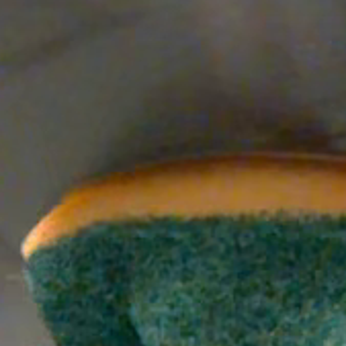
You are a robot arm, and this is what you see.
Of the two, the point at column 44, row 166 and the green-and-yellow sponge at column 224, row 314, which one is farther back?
The point at column 44, row 166
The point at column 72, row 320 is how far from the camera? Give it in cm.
10.4 cm
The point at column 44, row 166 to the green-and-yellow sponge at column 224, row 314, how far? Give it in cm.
4.2 cm
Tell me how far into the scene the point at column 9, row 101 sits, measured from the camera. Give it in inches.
4.6 in
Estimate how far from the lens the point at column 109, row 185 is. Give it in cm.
10.8 cm
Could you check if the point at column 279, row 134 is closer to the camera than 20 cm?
Yes
